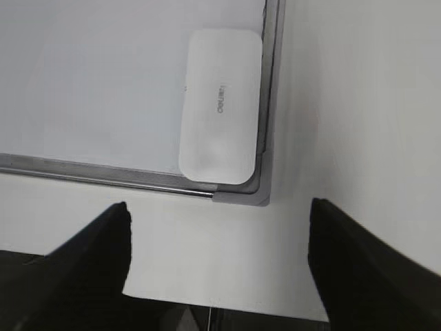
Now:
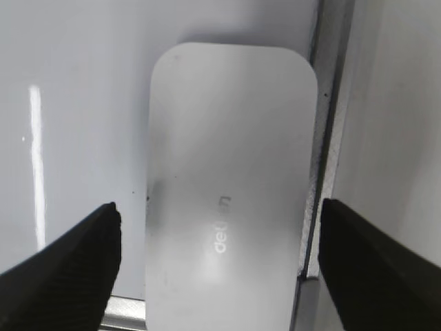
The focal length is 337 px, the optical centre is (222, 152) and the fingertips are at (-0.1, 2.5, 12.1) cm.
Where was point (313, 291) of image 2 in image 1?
[268, 156]
